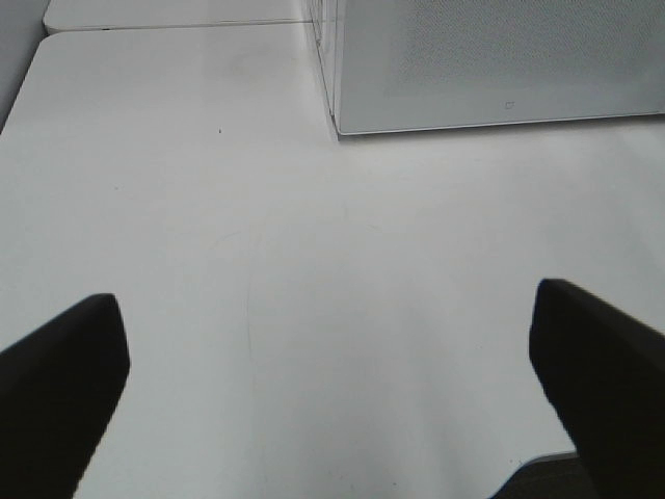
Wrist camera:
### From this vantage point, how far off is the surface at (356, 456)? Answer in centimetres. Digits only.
33.2

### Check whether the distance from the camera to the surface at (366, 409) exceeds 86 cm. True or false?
false

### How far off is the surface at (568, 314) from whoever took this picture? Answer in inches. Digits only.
4.2

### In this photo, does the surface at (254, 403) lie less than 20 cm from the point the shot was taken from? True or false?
false

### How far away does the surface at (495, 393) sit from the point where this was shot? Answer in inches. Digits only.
14.2

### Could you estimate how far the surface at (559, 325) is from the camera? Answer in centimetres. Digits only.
11.1

